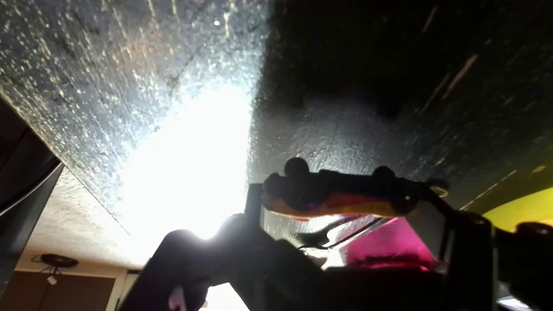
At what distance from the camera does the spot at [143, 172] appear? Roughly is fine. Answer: 202 millimetres
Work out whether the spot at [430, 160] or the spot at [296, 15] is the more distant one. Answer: the spot at [430, 160]
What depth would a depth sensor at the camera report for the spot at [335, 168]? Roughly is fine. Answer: 188 millimetres
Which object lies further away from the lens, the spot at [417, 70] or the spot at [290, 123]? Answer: the spot at [290, 123]
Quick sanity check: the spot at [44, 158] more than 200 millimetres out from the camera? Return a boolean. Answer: true
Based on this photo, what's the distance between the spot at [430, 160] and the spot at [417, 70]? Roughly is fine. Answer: 71 millimetres
